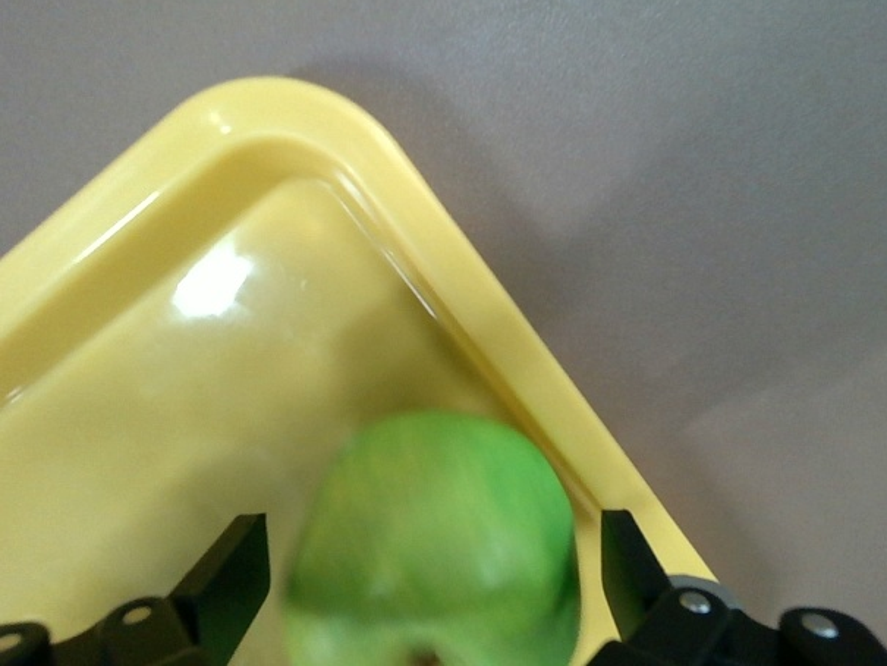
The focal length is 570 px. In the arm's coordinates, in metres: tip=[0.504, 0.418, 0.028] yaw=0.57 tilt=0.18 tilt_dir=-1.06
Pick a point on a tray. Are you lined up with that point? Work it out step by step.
Tray: pixel (176, 371)
Spot straight below the gripper: (435, 522)
Offset right in the picture: about -0.080 m
Offset up in the picture: about 0.038 m
Picture right, in the arm's axes = (cos(yaw), sin(yaw)) = (cos(0.57), sin(0.57)) = (0.842, 0.540)
Picture up, in the arm's axes = (-sin(yaw), cos(yaw)) = (-0.540, 0.842)
Move = offset right * picture right + offset up * picture up = -0.080 * (0.842, 0.540) + 0.038 * (-0.540, 0.842) = (-0.088, -0.011) m
Goal = tip + move = (0.504, 0.418) + (-0.088, -0.011) = (0.416, 0.407) m
Distance to move = sqrt((-0.088)^2 + (-0.011)^2) = 0.089 m
Lined up (within 0.02 m)? 0.089 >= 0.02, so no
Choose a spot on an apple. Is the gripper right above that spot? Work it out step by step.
Apple: pixel (433, 547)
Spot straight below the gripper: (435, 522)
Offset right in the picture: about 0.002 m
Offset up in the picture: about 0.019 m (as if seen from straight overhead; perspective puts the point's pixel below the landing spot)
Picture right, in the arm's axes = (cos(yaw), sin(yaw)) = (cos(0.57), sin(0.57)) = (0.842, 0.540)
Picture up, in the arm's axes = (-sin(yaw), cos(yaw)) = (-0.540, 0.842)
Move = offset right * picture right + offset up * picture up = 0.002 * (0.842, 0.540) + 0.019 * (-0.540, 0.842) = (-0.009, 0.017) m
Goal = tip + move = (0.504, 0.418) + (-0.009, 0.017) = (0.495, 0.435) m
Distance to move = sqrt((-0.009)^2 + 0.017^2) = 0.019 m
Lined up (within 0.02 m)? 0.019 < 0.02, so yes
